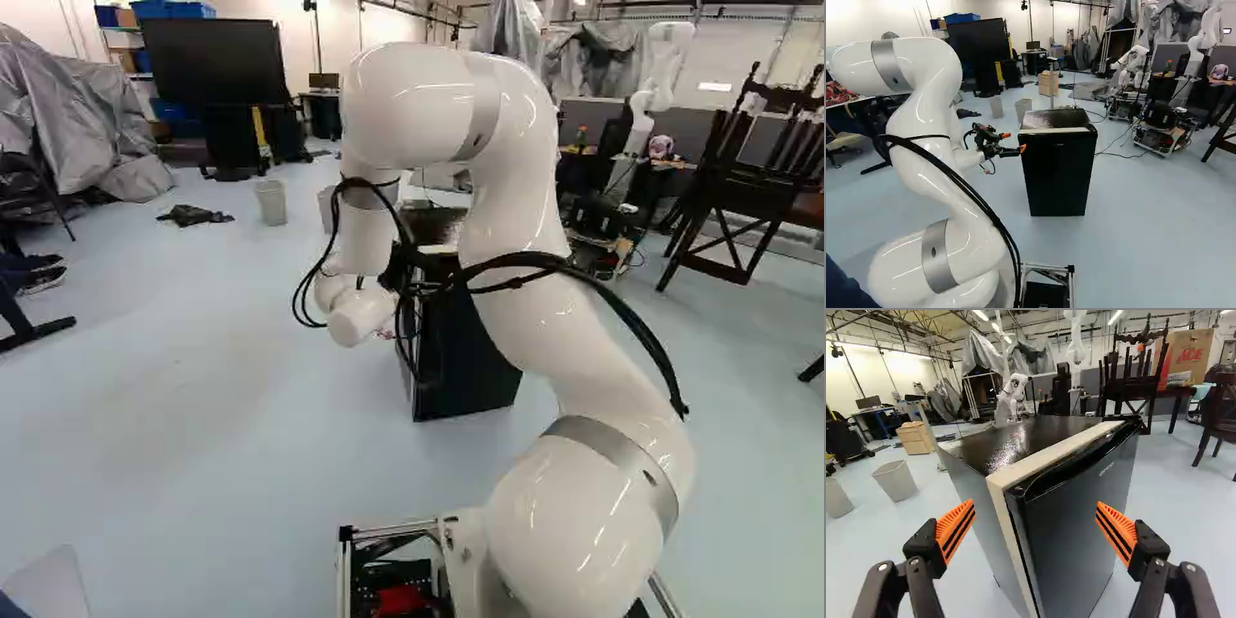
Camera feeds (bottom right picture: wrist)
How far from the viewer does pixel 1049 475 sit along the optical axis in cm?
23.6

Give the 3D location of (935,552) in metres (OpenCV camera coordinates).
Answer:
(-0.074, 0.061, 0.111)

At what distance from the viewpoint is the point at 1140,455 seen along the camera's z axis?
1.99 meters

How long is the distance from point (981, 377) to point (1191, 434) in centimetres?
536.2

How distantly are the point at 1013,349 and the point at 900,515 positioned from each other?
11.532ft

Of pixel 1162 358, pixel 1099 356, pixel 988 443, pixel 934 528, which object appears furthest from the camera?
pixel 1099 356

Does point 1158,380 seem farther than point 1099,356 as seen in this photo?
No

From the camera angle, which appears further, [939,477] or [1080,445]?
[939,477]

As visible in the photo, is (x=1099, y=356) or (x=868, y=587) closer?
(x=868, y=587)

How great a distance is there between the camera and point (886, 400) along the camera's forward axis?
222.52 inches

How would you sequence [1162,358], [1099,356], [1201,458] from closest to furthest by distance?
[1162,358]
[1201,458]
[1099,356]

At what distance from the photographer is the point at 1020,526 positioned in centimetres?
22.1

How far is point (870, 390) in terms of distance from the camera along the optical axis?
5099 millimetres

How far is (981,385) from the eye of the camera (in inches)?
194.19

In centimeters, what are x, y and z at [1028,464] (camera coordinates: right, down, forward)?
(-1.6, -0.9, 26.1)

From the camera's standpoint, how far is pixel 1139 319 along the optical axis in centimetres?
596.4

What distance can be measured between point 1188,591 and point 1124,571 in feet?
2.99

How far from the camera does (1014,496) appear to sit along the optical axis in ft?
0.64

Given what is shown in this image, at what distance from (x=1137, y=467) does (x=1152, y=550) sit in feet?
6.38

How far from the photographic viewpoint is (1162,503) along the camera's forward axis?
121.9 cm

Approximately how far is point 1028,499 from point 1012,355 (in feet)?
13.04

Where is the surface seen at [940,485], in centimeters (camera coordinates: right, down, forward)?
(-117.4, 18.8, 183.8)

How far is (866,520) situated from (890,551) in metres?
0.68
